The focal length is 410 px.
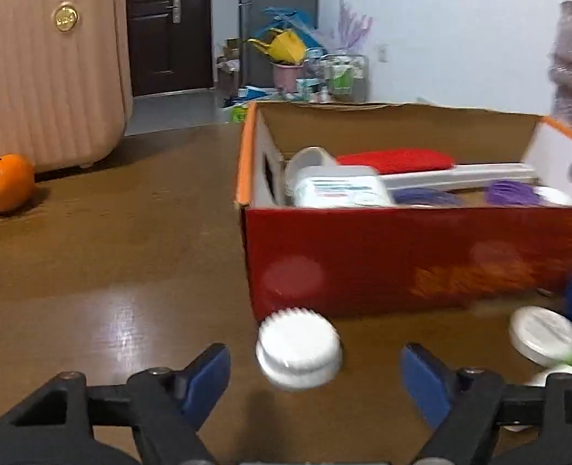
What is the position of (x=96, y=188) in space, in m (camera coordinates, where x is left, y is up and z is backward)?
(0.197, 0.047, -0.392)

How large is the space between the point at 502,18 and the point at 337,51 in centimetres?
155.6

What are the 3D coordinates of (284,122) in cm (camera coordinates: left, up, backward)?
(0.2, 10.9, -39.4)

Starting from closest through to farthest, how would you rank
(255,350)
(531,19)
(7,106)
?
(255,350), (7,106), (531,19)

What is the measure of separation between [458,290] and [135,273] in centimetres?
21.0

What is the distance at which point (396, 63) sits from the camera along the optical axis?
1669 mm

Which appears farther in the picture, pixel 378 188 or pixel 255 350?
pixel 378 188

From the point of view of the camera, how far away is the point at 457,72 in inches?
48.91

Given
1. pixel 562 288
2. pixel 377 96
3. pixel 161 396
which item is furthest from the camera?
pixel 377 96

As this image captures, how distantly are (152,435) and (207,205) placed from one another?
28.9cm

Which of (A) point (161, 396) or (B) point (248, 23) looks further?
(B) point (248, 23)

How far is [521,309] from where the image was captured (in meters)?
0.224

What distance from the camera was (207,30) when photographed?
4229 mm

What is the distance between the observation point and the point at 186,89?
14.852 feet

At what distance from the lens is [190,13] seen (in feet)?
13.416

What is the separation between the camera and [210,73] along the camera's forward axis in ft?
14.756

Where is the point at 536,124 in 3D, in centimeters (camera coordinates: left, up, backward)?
(-29.0, 13.1, -40.1)

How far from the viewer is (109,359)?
201 millimetres

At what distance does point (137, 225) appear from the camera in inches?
12.73

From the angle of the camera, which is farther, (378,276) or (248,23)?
(248,23)

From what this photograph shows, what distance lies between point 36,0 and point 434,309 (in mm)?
468

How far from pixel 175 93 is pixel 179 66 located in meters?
0.326

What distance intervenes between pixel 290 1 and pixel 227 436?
10.123ft
